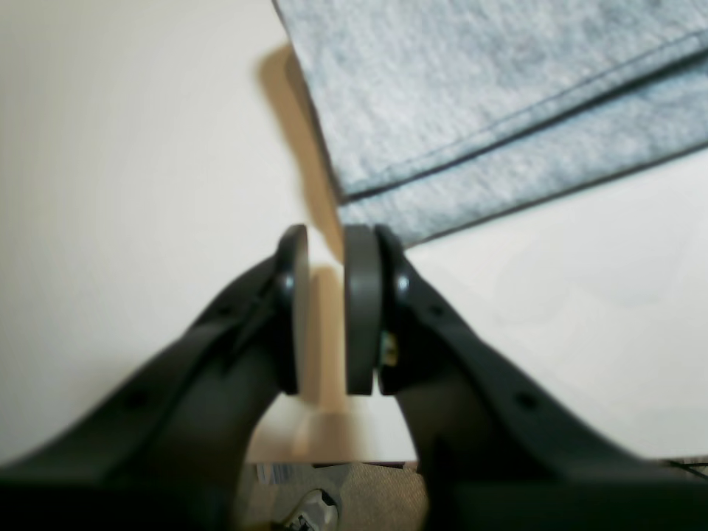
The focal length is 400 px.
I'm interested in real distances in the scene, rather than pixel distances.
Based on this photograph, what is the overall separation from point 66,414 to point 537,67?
0.843ft

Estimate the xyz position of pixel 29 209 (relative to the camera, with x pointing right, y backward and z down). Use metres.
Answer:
(-0.183, -0.217, -0.031)

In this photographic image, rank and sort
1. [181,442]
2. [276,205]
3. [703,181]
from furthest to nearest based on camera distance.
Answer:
[276,205], [703,181], [181,442]

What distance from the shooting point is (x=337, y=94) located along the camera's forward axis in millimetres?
124

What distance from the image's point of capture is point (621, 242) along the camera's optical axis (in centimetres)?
11.3

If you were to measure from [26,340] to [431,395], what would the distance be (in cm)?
24.0

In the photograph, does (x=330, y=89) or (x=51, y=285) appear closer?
(x=330, y=89)

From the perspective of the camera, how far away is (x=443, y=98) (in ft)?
0.409

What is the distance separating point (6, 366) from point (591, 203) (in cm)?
29.5

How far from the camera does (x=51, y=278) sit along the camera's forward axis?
208mm

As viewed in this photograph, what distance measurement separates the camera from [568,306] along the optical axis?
0.386ft

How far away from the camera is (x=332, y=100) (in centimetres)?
12.3

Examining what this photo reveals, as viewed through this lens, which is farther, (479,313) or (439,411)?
(479,313)

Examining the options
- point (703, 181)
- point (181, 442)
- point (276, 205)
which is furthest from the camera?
point (276, 205)

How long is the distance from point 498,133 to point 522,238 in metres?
0.032

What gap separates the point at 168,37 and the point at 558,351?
0.673 feet

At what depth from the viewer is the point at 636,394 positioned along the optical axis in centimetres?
11.1

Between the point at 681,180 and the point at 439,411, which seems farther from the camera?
the point at 681,180

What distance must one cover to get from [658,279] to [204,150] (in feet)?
0.550

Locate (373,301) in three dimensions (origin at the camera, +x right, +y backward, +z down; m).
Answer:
(0.004, -0.092, 0.008)

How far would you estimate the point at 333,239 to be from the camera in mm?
146

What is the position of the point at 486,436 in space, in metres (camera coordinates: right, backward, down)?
(0.020, -0.061, 0.026)

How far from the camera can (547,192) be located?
11.6 centimetres
